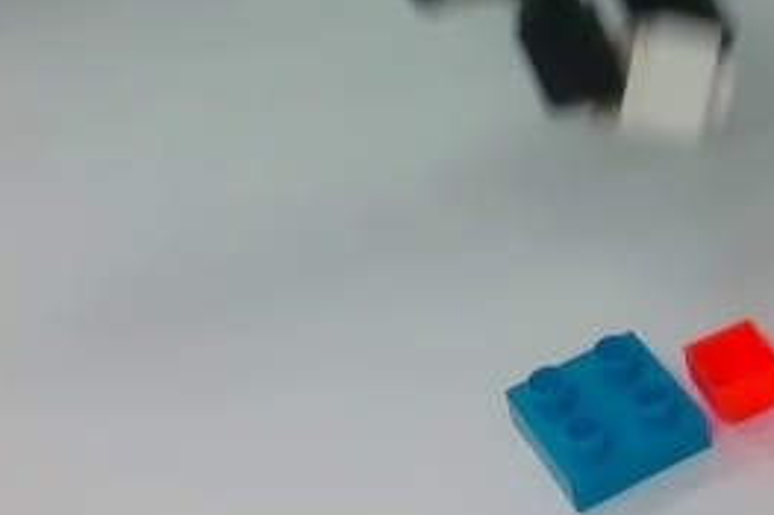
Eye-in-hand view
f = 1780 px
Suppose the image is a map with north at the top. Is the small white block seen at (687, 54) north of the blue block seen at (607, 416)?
yes
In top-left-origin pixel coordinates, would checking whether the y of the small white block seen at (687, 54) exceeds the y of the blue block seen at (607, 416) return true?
no
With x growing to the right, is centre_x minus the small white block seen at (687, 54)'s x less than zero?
yes
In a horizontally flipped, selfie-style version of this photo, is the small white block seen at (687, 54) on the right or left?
left
